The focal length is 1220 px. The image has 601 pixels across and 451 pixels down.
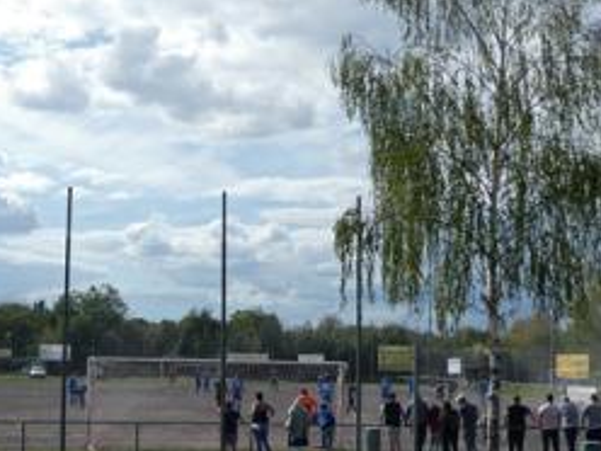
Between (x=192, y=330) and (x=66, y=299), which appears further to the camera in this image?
(x=192, y=330)

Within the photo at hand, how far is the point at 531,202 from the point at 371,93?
3538 mm

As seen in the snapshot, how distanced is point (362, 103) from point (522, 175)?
322 cm

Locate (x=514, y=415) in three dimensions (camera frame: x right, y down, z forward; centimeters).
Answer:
(526, 470, 3025)

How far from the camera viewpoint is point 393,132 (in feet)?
74.3

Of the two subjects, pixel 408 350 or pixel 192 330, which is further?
pixel 192 330

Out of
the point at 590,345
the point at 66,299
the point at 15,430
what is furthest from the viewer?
the point at 590,345

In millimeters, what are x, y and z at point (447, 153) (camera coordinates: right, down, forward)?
(2654, -1286, 22619)

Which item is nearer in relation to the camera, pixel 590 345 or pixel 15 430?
pixel 15 430

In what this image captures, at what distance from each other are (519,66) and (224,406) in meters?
8.66

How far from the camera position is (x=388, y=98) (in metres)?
22.9

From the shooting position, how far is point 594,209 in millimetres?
22257

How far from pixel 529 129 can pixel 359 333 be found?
15.7ft

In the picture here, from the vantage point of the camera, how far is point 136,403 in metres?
59.6

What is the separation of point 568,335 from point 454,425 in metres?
30.2

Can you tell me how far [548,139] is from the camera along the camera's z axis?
22516 mm

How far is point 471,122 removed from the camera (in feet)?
74.4

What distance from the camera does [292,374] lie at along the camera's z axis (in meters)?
64.1

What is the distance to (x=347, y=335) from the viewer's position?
168ft

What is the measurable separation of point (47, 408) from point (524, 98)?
1393 inches

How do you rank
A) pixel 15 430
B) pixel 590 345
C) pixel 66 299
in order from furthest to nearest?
1. pixel 590 345
2. pixel 15 430
3. pixel 66 299

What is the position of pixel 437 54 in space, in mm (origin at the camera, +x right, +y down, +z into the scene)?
(2532, -3168, 23264)

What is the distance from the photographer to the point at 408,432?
122ft
